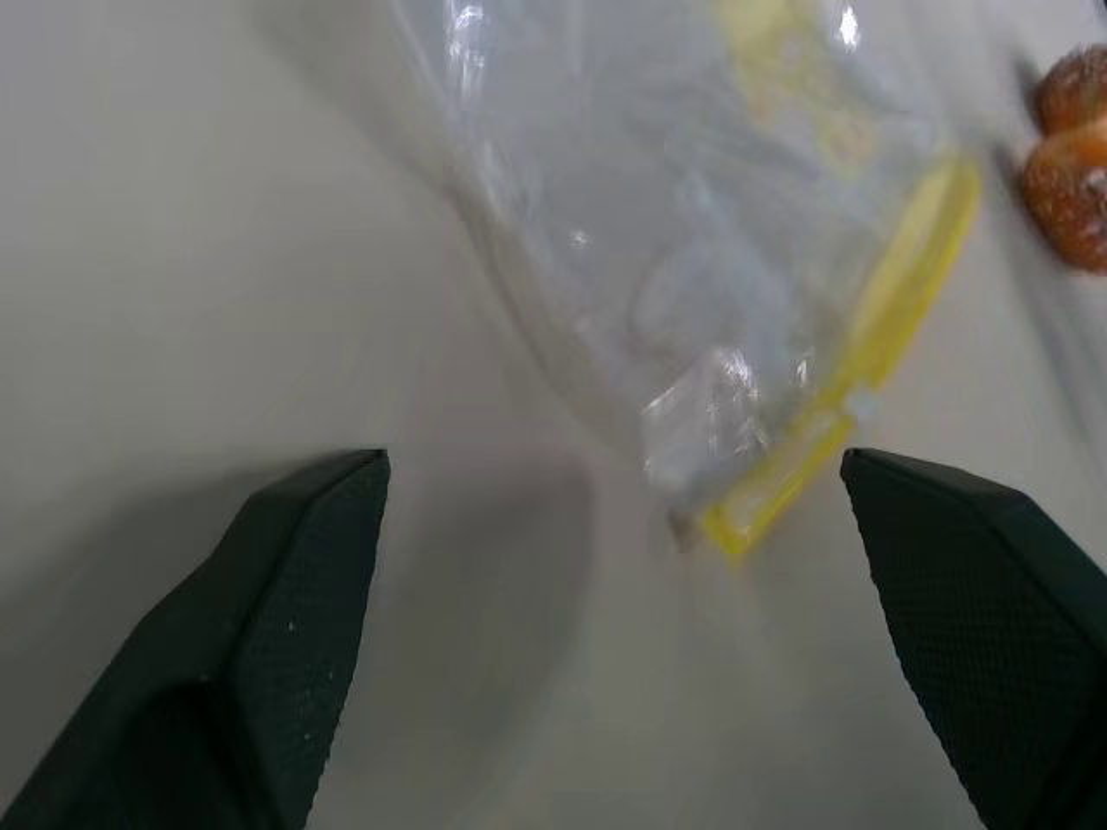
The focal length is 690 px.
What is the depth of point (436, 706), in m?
0.093
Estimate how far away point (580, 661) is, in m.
0.109
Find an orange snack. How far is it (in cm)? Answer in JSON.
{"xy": [1062, 182], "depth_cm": 31.0}
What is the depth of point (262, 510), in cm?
7.2
